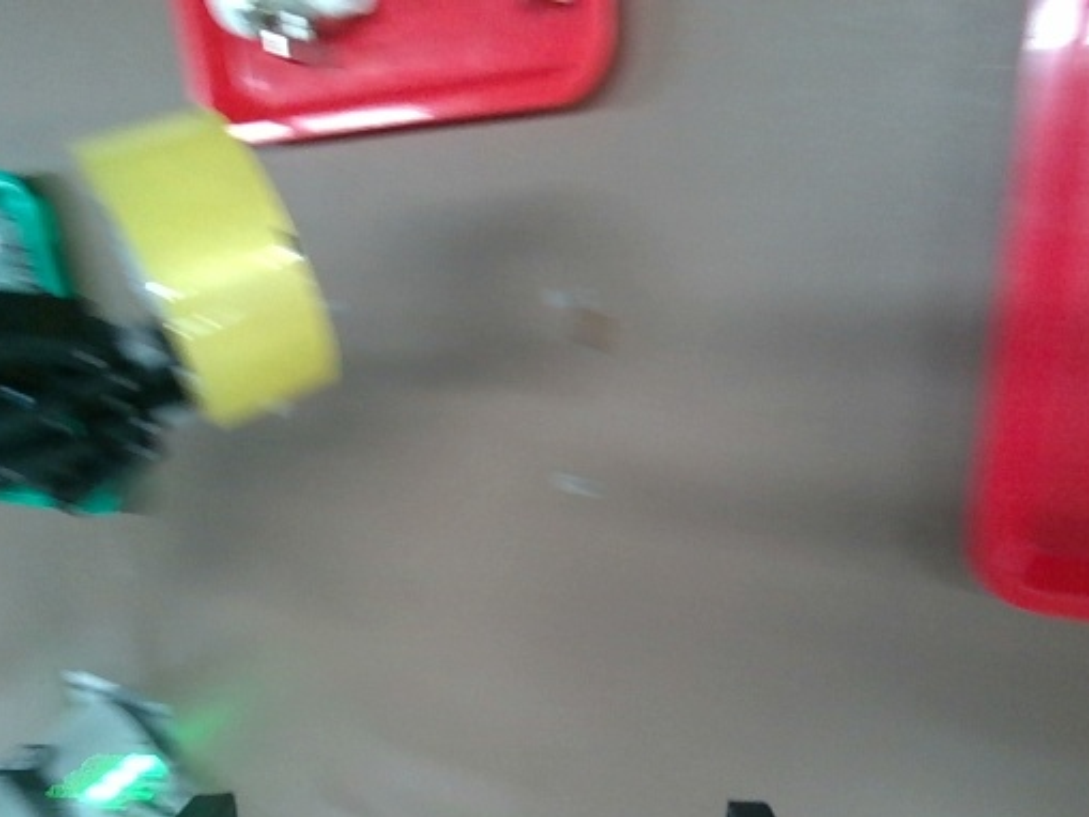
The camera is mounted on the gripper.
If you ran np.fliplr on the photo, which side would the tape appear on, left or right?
right
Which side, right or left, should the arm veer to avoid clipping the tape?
right
